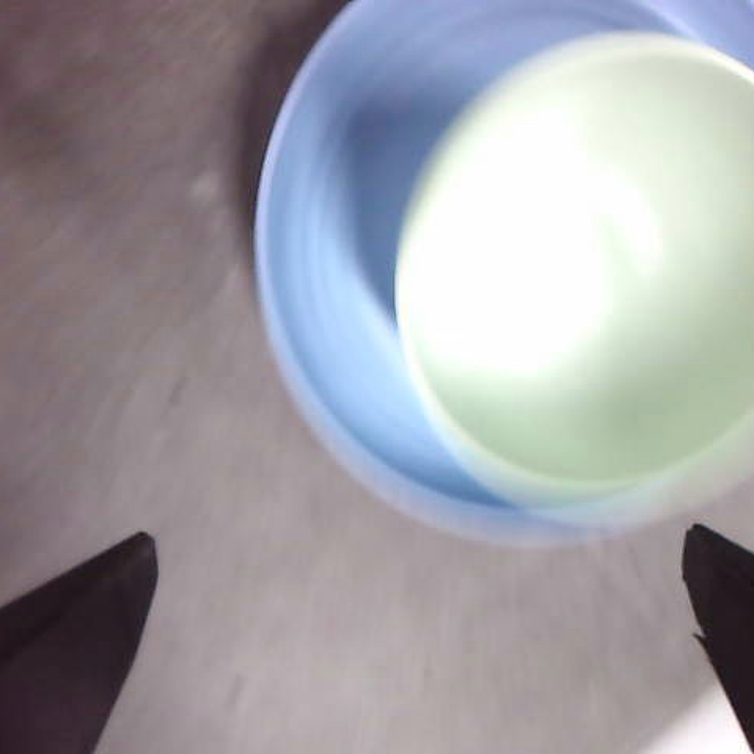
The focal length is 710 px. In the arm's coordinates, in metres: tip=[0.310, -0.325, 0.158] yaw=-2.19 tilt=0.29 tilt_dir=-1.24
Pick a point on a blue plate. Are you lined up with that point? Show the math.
Blue plate: at (396, 66)
Going straight down, the gripper lands at: (365, 421)
Gap right in the picture ≈ 0.012 m
Gap up in the picture ≈ 0.116 m
Picture right, in the arm's axes = (cos(yaw), sin(yaw)) = (cos(-2.19), sin(-2.19)) = (-0.580, -0.814)
Picture up, in the arm's axes = (-sin(yaw), cos(yaw)) = (0.814, -0.580)
Move = gap right × picture right + gap up × picture up = 0.012 × (-0.580, -0.814) + 0.116 × (0.814, -0.580) = (0.087, -0.077) m
New position = tip + move = (0.310, -0.325) + (0.087, -0.077) = (0.397, -0.402) m
Distance to move = √(0.087² + (-0.077)²) = 0.116 m
Lined up (within 0.02 m)? 0.116 ≥ 0.02, so no
